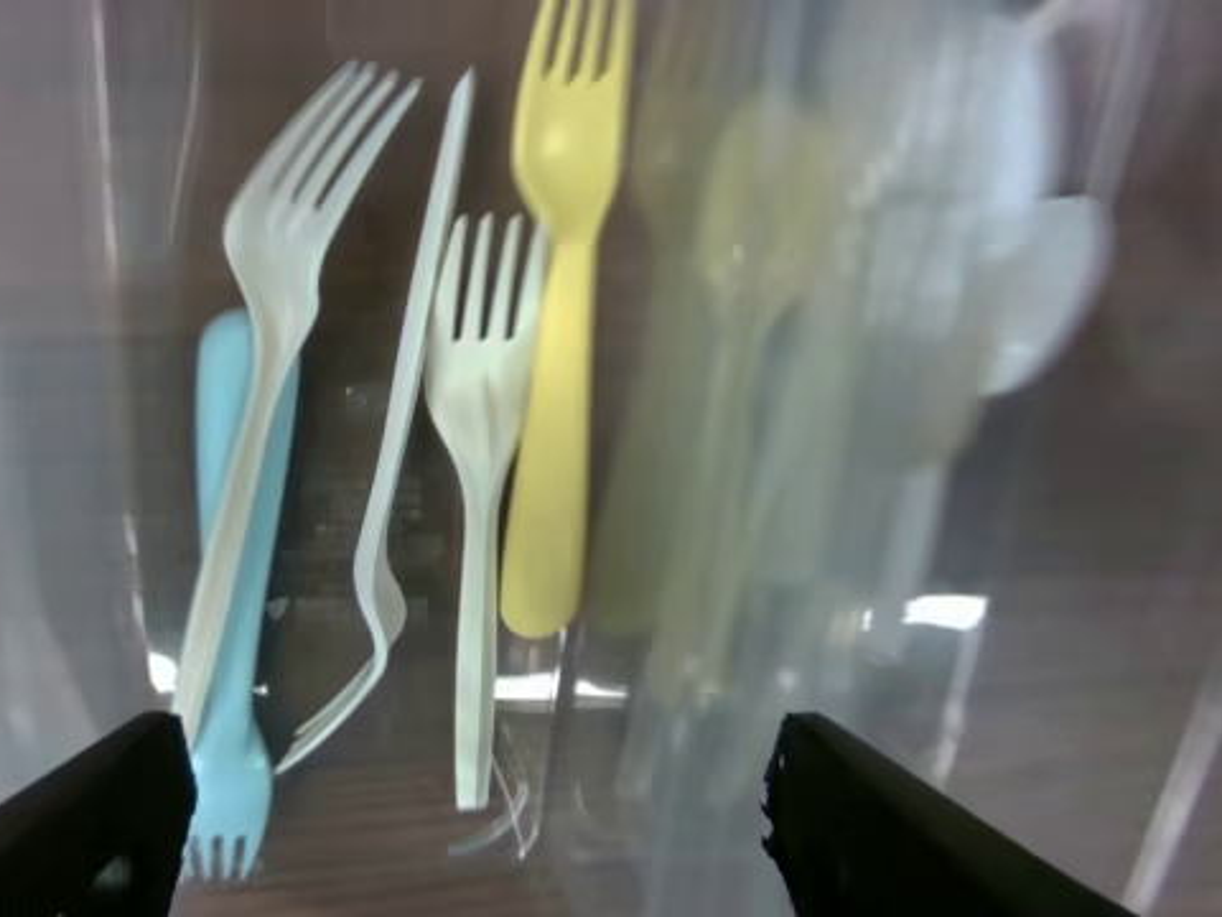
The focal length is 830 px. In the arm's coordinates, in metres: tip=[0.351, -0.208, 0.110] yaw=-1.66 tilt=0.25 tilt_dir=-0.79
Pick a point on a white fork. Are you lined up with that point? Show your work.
White fork: at (288, 207)
Spot straight below the gripper: (409, 471)
Offset right in the image ~ -0.027 m
Offset up in the image ~ 0.063 m
Image right, in the arm's axes = (cos(yaw), sin(yaw)) = (cos(-1.66), sin(-1.66)) = (-0.089, -0.996)
Image up, in the arm's axes = (-sin(yaw), cos(yaw)) = (0.996, -0.089)
Move = offset right * image right + offset up * image up = -0.027 * (-0.089, -0.996) + 0.063 * (0.996, -0.089) = (0.065, 0.021) m
Goal = tip + move = (0.351, -0.208) + (0.065, 0.021) = (0.416, -0.187) m
Length of the move = sqrt(0.065**2 + 0.021**2) = 0.068 m
Lined up (within 0.02 m)? 0.068 >= 0.02, so no
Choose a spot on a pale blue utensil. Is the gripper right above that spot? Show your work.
Pale blue utensil: at (230, 752)
Spot straight below the gripper: (409, 471)
Offset right in the image ~ -0.049 m
Offset up in the image ~ -0.078 m
Image right, in the arm's axes = (cos(yaw), sin(yaw)) = (cos(-1.66), sin(-1.66)) = (-0.089, -0.996)
Image up, in the arm's axes = (-sin(yaw), cos(yaw)) = (0.996, -0.089)
Move = offset right * image right + offset up * image up = -0.049 * (-0.089, -0.996) + (-0.078) * (0.996, -0.089) = (-0.073, 0.056) m
Goal = tip + move = (0.351, -0.208) + (-0.073, 0.056) = (0.278, -0.152) m
Length of the move = sqrt((-0.073)**2 + 0.056**2) = 0.092 m
Lined up (within 0.02 m)? 0.092 >= 0.02, so no
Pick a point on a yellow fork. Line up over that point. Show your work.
Yellow fork: at (576, 72)
Spot straight below the gripper: (409, 471)
Offset right in the image ~ 0.039 m
Offset up in the image ~ 0.093 m
Image right, in the arm's axes = (cos(yaw), sin(yaw)) = (cos(-1.66), sin(-1.66)) = (-0.089, -0.996)
Image up, in the arm's axes = (-sin(yaw), cos(yaw)) = (0.996, -0.089)
Move = offset right * image right + offset up * image up = 0.039 * (-0.089, -0.996) + 0.093 * (0.996, -0.089) = (0.089, -0.047) m
Goal = tip + move = (0.351, -0.208) + (0.089, -0.047) = (0.440, -0.255) m
Length of the move = sqrt(0.089**2 + (-0.047)**2) = 0.101 m
Lined up to begin with (within 0.02 m)? 0.101 >= 0.02, so no
